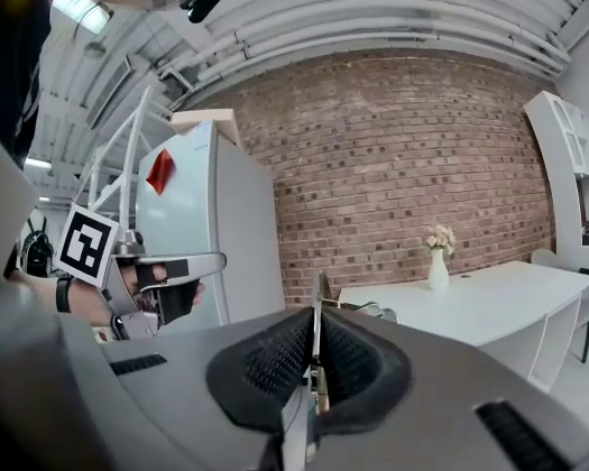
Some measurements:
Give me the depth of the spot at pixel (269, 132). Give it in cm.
~113.8 cm

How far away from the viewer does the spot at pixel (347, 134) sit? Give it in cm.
~96.7 cm

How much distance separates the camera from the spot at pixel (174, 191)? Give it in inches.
~22.2 in

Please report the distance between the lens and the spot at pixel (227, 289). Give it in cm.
~58.3 cm

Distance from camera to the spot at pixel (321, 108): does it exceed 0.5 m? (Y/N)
Y

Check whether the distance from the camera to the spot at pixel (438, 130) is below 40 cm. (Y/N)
N

